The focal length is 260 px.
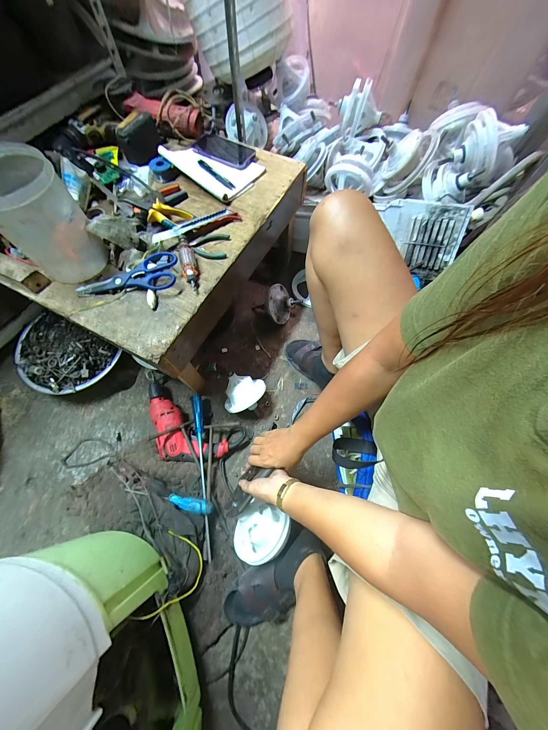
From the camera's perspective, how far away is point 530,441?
175mm

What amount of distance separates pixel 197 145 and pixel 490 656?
0.998 m

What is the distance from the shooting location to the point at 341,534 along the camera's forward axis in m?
0.334

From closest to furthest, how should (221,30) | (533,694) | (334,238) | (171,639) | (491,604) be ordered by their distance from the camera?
(533,694) → (491,604) → (334,238) → (171,639) → (221,30)

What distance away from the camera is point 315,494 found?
0.408 meters

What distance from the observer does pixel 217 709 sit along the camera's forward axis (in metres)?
0.522

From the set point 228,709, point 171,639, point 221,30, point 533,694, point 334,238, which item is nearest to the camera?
point 533,694

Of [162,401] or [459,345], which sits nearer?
[459,345]

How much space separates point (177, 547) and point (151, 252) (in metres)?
0.630

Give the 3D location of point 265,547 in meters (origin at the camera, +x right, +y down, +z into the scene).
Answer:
(-0.018, 0.388, 0.554)

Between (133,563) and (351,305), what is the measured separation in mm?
623

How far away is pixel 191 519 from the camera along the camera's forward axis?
59.5 cm

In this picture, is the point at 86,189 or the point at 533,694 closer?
the point at 533,694

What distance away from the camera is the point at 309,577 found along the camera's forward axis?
0.477 m

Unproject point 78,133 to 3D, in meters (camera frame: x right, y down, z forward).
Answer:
(-0.482, -0.571, 0.642)

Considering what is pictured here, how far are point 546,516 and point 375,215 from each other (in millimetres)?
407

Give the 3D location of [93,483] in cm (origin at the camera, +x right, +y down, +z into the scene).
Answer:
(-46.5, 30.6, 67.1)

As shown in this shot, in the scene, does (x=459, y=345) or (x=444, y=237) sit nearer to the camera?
(x=459, y=345)

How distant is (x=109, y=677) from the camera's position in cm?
47.5

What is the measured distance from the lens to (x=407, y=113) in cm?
82.9

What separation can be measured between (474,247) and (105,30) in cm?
105.4

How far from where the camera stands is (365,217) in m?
0.402

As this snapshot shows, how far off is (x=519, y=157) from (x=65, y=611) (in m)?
1.422
